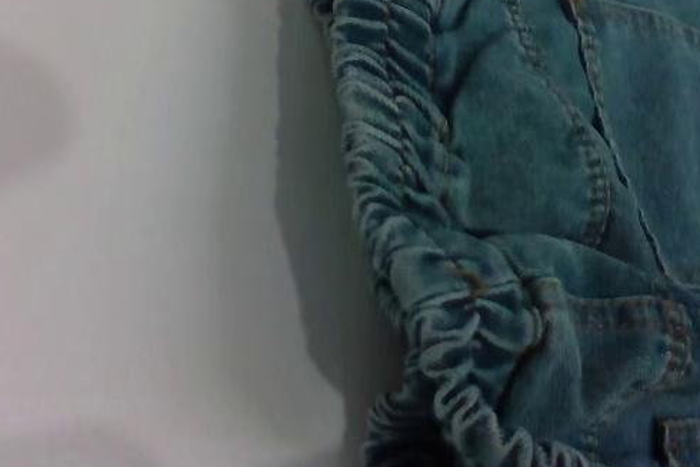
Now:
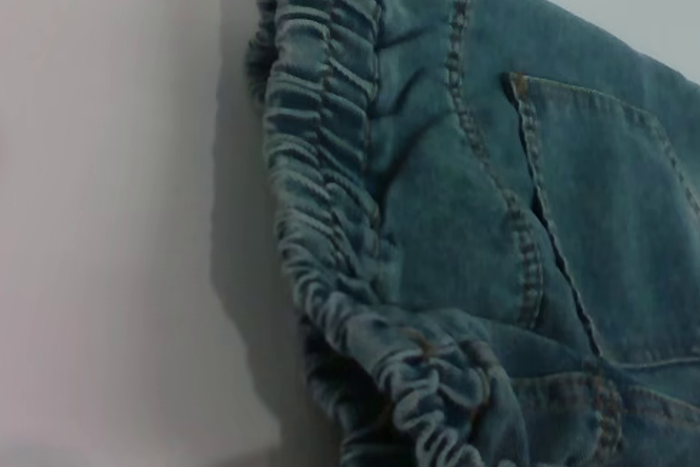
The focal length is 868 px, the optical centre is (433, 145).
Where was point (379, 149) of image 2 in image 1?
[443, 63]
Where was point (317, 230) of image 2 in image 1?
[386, 143]
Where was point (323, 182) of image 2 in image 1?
[392, 94]
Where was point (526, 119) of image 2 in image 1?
[585, 38]
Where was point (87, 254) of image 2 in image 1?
[161, 162]
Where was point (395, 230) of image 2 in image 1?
[462, 144]
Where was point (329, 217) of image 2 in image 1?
[398, 131]
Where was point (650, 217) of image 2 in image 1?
out of view
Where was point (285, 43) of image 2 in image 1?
out of view
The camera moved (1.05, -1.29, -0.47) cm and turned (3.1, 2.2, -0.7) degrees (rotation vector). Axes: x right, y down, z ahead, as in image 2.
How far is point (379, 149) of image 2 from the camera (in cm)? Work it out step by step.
In image 1: (443, 63)
Lens distortion: small
Corrected for the turn = (443, 63) rotated by (-3.1, -2.2, 0.7) degrees = (410, 110)
Parallax in y = 110 - 149 = -39 px
Pixels from centre = 110 - 145 = -35 px
Depth = (focal length * move down - pixels from centre * move ahead) / parallax = (868 * (-1.29) - (-35) * (-0.47)) / (-39) = (-1119.72 - 16.45) / (-39) = -1136.17 / (-39) = 29.1 cm
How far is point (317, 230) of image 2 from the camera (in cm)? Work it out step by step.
In image 1: (386, 143)
Lens distortion: small
Corrected for the turn = (386, 143) rotated by (-3.1, -2.2, 0.7) degrees = (352, 189)
Parallax in y = 189 - 230 = -41 px
Pixels from centre = 189 - 145 = 44 px
Depth = (focal length * move down - pixels from centre * move ahead) / parallax = (868 * (-1.29) - 44 * (-0.47)) / (-41) = (-1119.72 - (-20.68)) / (-41) = -1099.04 / (-41) = 26.8 cm
